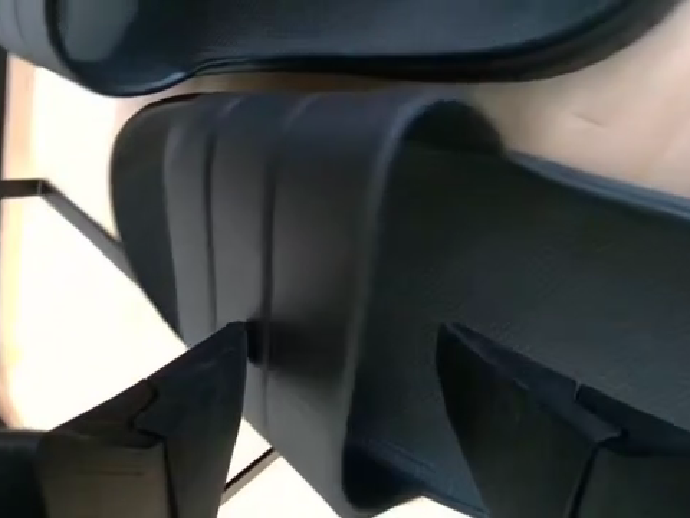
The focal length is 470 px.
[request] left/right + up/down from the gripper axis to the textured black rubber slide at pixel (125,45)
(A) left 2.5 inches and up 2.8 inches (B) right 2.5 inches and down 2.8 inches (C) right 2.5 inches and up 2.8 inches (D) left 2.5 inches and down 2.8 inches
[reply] A
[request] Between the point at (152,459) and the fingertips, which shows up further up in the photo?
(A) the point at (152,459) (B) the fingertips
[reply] B
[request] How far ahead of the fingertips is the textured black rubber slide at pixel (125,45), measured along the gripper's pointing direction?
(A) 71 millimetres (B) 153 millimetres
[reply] A
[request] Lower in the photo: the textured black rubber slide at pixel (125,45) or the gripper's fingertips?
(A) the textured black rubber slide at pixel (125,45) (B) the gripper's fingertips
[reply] B
